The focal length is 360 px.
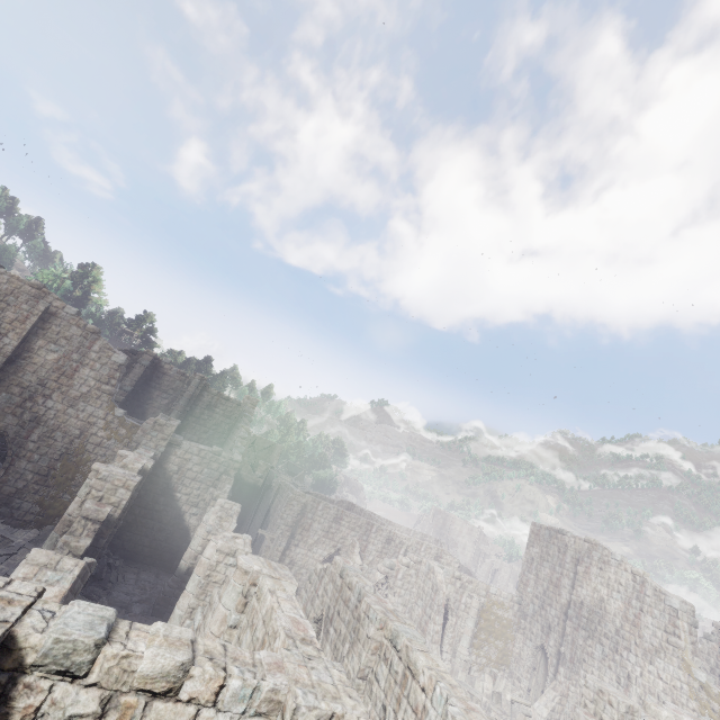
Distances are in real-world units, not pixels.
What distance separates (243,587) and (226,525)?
10.4 metres

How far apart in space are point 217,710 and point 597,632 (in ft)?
93.8

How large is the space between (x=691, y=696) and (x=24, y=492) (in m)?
36.7

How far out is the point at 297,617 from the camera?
25.7ft

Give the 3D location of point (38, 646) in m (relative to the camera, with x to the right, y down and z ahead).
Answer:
(-3.88, 3.46, 4.35)

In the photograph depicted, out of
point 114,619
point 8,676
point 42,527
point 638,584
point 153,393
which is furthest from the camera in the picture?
point 153,393

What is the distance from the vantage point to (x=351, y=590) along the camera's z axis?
44.5ft

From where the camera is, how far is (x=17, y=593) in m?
4.77

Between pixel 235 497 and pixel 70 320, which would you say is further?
pixel 235 497

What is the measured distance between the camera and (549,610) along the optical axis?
88.4 ft

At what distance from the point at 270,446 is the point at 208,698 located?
4266cm

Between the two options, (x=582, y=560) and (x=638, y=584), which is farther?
(x=582, y=560)

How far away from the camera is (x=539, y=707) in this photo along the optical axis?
22750mm

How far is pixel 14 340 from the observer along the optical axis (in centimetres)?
1983

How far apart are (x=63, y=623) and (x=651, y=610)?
97.2 ft

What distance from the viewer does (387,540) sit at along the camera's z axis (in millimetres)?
29812

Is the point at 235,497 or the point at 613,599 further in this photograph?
the point at 235,497

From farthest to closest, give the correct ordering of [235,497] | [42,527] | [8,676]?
[235,497] → [42,527] → [8,676]

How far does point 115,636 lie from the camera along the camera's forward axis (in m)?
4.86

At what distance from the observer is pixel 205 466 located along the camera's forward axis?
76.2ft

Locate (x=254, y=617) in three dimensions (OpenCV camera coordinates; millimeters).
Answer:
(-2479, 6058, 8484)

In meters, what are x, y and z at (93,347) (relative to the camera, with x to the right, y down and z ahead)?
(-15.98, -0.78, 21.62)

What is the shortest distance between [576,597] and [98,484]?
98.6ft
